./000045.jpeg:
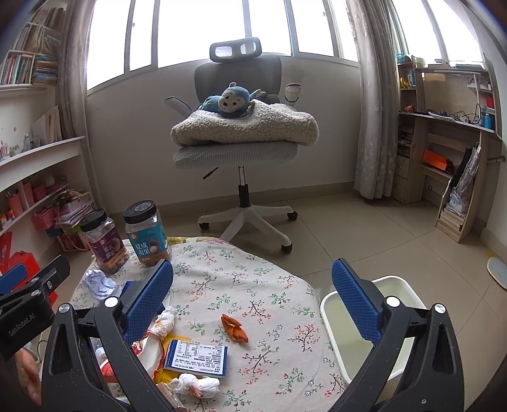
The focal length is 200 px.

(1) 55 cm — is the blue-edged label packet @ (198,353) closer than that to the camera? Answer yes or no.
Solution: Yes
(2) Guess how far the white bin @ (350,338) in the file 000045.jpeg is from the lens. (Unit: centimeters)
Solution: 38.2 cm
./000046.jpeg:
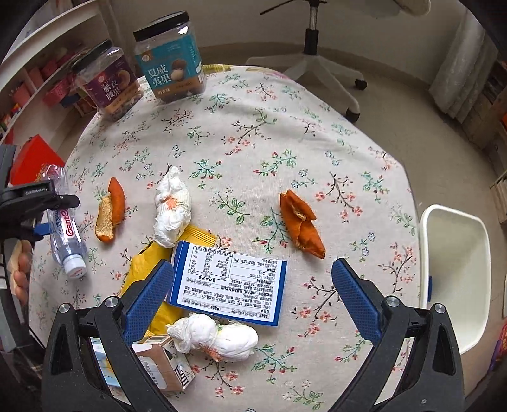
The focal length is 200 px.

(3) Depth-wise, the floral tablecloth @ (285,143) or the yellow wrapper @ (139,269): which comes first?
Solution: The yellow wrapper
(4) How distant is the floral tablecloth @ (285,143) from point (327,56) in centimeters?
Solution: 106.5 cm
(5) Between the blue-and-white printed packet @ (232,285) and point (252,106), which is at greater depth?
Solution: Point (252,106)
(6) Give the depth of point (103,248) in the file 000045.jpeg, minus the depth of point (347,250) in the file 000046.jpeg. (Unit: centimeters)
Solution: 22.5 cm
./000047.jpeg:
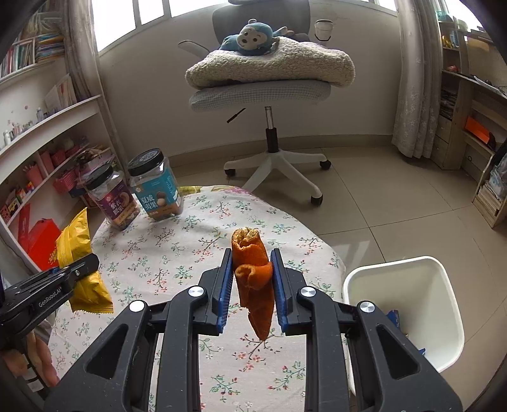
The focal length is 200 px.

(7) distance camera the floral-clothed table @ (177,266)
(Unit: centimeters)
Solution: 34.4 cm
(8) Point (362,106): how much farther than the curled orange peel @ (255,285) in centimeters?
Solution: 94.5 cm
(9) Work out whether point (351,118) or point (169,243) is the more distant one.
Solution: Point (351,118)
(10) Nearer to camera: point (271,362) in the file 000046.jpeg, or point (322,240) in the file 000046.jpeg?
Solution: Point (271,362) in the file 000046.jpeg
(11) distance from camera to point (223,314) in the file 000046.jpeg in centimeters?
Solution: 13.6 cm
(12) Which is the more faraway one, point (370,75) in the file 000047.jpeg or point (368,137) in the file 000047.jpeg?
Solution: Point (368,137) in the file 000047.jpeg
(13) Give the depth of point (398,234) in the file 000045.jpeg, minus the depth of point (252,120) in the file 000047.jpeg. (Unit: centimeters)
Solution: -27.0 cm
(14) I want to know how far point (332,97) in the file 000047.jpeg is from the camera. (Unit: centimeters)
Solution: 103.2 cm
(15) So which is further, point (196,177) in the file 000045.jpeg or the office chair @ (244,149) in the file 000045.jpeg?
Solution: Point (196,177) in the file 000045.jpeg
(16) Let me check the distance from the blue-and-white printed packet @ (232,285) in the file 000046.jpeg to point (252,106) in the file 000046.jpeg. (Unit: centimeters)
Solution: 23.4 cm
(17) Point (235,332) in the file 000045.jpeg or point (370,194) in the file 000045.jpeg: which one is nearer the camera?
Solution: Point (235,332) in the file 000045.jpeg
